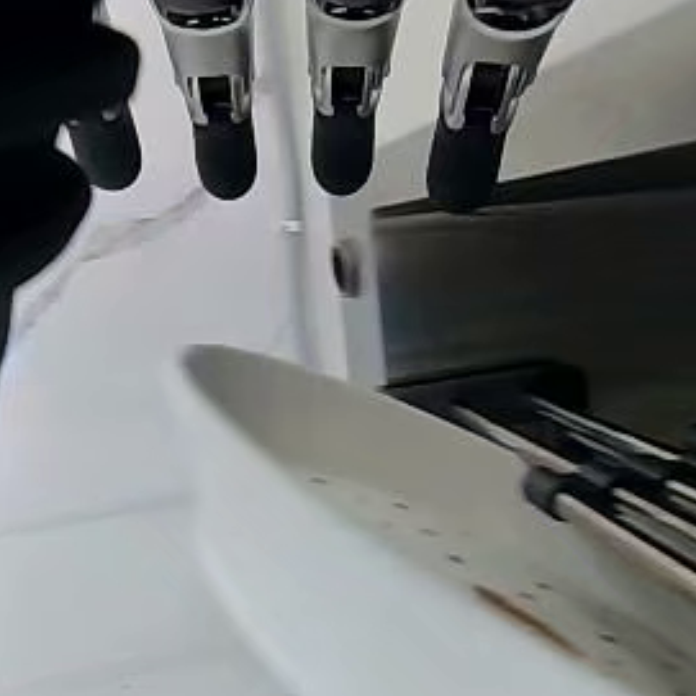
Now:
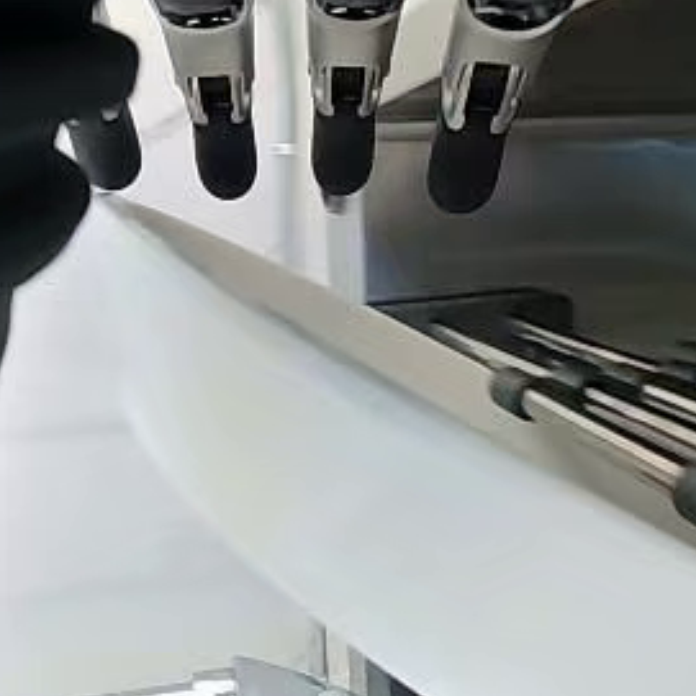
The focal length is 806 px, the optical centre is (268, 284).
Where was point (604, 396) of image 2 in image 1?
[632, 496]
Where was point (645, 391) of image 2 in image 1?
[670, 487]
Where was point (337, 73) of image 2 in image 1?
on the gripper
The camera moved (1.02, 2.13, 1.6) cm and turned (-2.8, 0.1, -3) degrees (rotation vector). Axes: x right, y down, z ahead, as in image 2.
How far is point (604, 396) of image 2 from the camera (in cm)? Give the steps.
Match in image 1: (632, 496)
Lens distortion: small
With the camera's turn undone = (632, 496) rotated by (2.8, -0.1, 3) degrees = (616, 473)
Parallax in y = 473 - 396 = 77 px
Pixels from centre = 473 - 284 = 189 px
Depth = (focal length × move down - pixels from centre × move ahead) / parallax = (806 × 2.13 - 189 × 1.6) / 77 = (1716.78 - 302.4) / 77 = 1414.38 / 77 = 18.4 cm
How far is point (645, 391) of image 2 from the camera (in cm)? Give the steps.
Match in image 1: (670, 487)
Lens distortion: small
With the camera's turn undone = (670, 487) rotated by (2.8, -0.1, 3) degrees = (654, 466)
Parallax in y = 466 - 391 = 75 px
Pixels from centre = 466 - 284 = 182 px
Depth = (focal length × move down - pixels from centre × move ahead) / parallax = (806 × 2.13 - 182 × 1.6) / 75 = (1716.78 - 291.2) / 75 = 1425.58 / 75 = 19.0 cm
